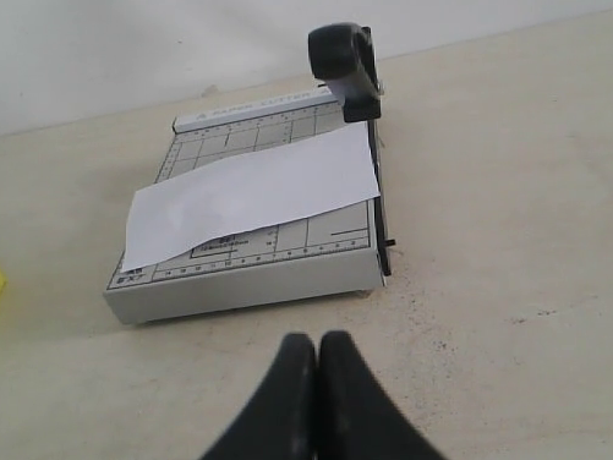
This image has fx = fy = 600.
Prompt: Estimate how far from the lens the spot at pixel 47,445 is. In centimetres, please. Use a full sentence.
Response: The spot at pixel 47,445 sits 35.6 centimetres from the camera.

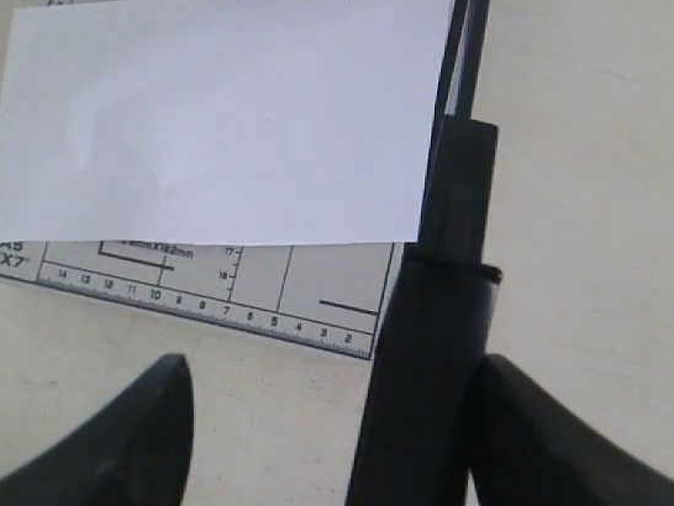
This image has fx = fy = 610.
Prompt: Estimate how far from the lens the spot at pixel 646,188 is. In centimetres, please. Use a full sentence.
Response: The spot at pixel 646,188 sits 27.2 centimetres from the camera.

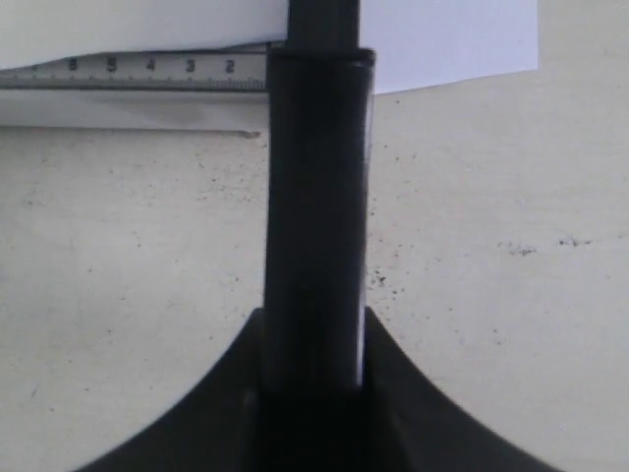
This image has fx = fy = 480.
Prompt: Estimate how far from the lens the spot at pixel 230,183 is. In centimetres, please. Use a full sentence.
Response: The spot at pixel 230,183 sits 15.6 centimetres from the camera.

